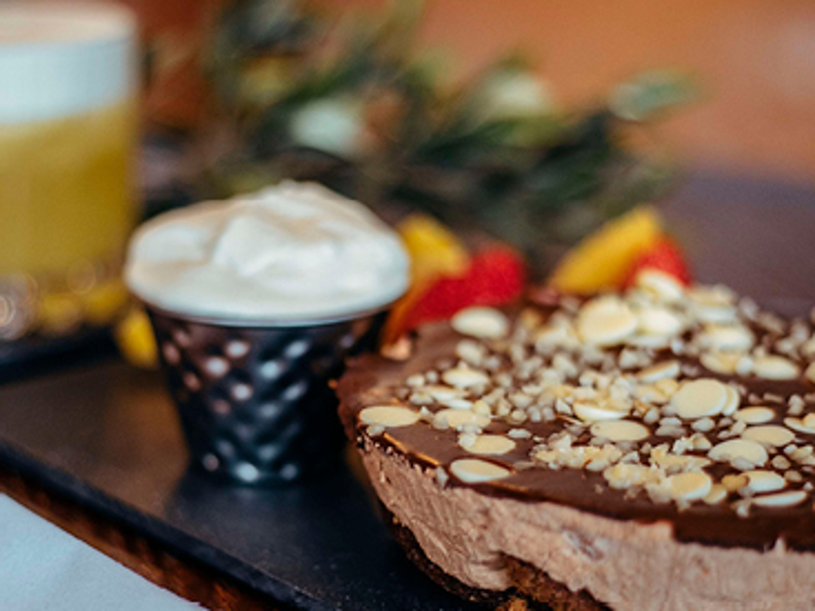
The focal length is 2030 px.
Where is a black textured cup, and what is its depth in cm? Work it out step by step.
Location: (258, 392)
Opposite edges: (167, 385), (336, 398)
Size in pixels = √((336 − 167)² + (398 − 385)²) = 169 px
Real size ≈ 3.6 cm
Distance = focal length × real size / size in pixels = 2030 × 3.6 / 169 = 43.2 cm
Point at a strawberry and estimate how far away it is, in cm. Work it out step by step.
Location: (467, 289)
Opposite edges: (391, 327), (522, 261)
Size in pixels = √((522 − 391)² + (327 − 261)²) = 147 px
Real size ≈ 3.6 cm
Distance = focal length × real size / size in pixels = 2030 × 3.6 / 147 = 49.7 cm
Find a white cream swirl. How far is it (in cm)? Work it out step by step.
Location: (269, 258)
Opposite edges: (127, 261), (405, 256)
Size in pixels = √((405 − 127)² + (261 − 256)²) = 278 px
Real size ≈ 5.9 cm
Distance = focal length × real size / size in pixels = 2030 × 5.9 / 278 = 43.1 cm
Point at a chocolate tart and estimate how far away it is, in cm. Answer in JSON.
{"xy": [711, 467], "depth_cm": 36.9}
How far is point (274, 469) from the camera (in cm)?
43.9
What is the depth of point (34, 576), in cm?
37.7
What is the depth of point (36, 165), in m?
0.522
